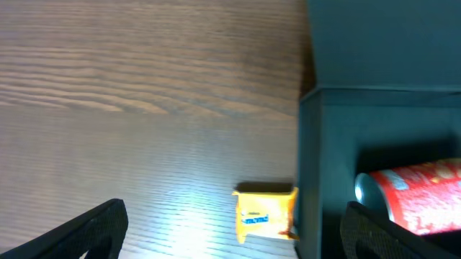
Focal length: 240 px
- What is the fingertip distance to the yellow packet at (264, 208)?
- 17.9 centimetres
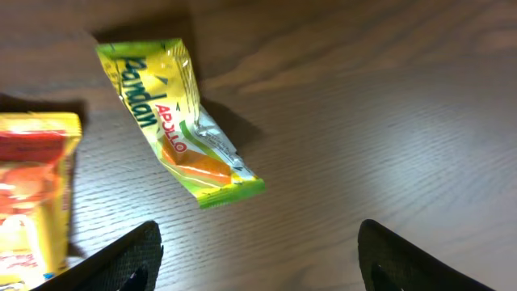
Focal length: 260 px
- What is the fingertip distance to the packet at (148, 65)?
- 10.3 centimetres
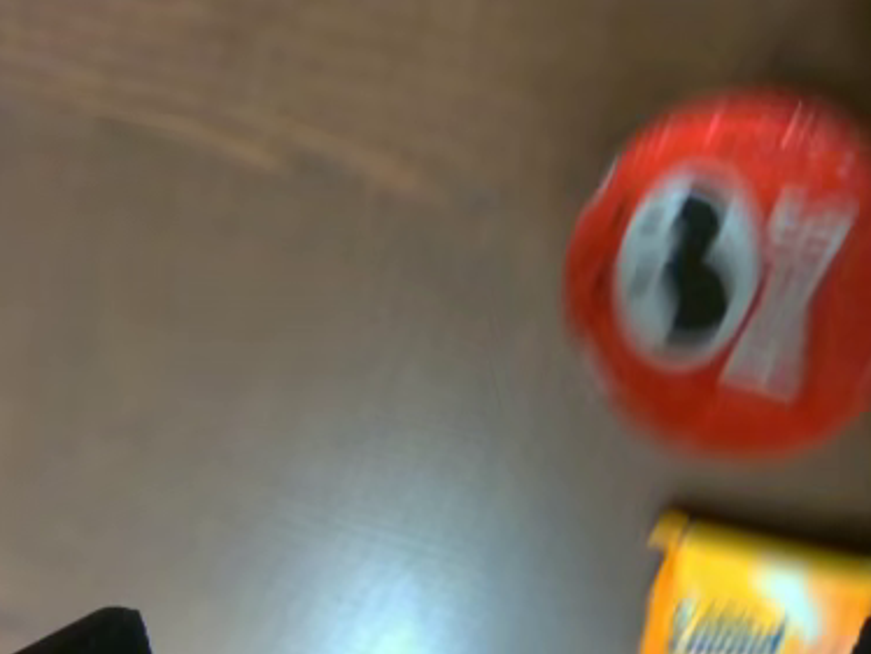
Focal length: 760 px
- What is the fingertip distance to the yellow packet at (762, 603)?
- 15.2 centimetres
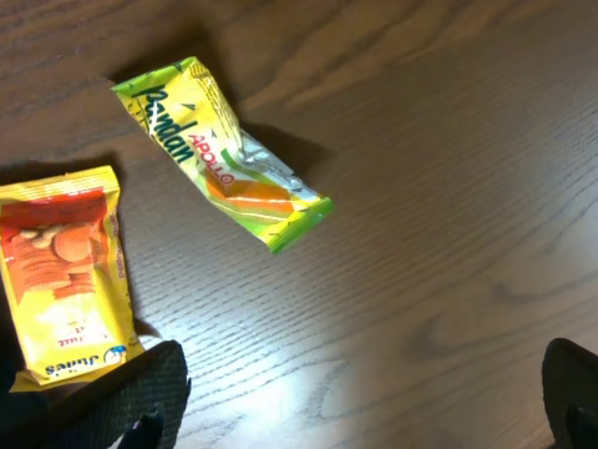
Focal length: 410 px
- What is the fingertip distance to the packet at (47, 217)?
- 19.3 centimetres
